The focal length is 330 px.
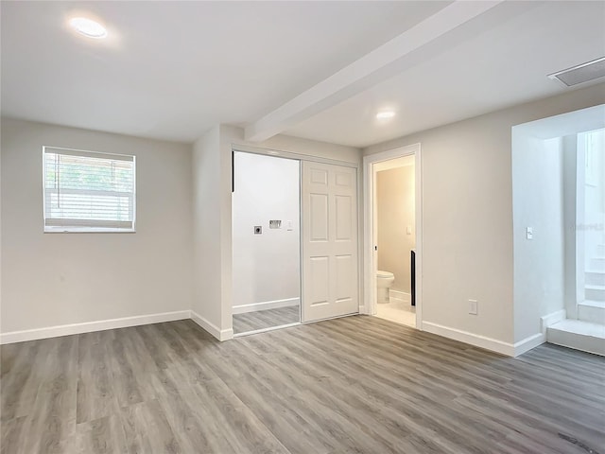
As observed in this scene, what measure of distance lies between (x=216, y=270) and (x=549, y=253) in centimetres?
370

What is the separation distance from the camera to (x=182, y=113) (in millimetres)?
3412

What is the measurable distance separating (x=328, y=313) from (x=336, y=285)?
39 cm

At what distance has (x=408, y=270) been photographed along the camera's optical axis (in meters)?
5.51

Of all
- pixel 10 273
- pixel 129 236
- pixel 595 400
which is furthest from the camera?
pixel 129 236

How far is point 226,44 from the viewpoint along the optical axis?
6.97 feet

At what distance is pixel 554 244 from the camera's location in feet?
12.2

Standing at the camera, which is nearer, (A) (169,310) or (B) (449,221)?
(B) (449,221)

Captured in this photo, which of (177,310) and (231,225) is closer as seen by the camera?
(231,225)

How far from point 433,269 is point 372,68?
248cm

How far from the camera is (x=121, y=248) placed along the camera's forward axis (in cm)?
419

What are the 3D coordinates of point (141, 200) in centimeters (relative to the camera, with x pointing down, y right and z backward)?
(-35, -207, -431)

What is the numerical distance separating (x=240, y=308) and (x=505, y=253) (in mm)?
3489

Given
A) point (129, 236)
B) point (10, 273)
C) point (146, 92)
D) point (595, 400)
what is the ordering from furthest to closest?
point (129, 236) > point (10, 273) > point (146, 92) > point (595, 400)

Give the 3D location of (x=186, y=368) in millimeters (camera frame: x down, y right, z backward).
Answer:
(1226, -1005, -2906)

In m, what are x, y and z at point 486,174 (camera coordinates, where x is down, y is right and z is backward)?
(-0.53, 1.86, -3.38)

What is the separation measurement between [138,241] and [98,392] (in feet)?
7.10

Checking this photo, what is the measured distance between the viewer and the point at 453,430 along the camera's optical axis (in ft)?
6.49

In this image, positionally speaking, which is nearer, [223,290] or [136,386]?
[136,386]

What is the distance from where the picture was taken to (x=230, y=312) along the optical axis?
3729mm

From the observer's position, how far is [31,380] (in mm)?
2672

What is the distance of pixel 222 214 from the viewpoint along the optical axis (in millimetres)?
3691

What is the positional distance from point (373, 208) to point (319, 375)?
265 cm
